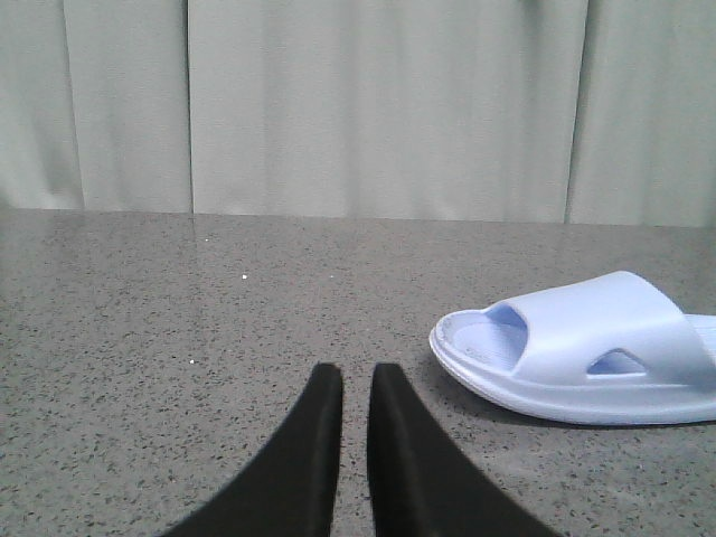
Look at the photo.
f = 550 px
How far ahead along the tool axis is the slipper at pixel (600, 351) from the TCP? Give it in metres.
0.143m.

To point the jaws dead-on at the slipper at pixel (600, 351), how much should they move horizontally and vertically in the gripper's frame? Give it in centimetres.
12.3cm to the right, then 7.5cm down.

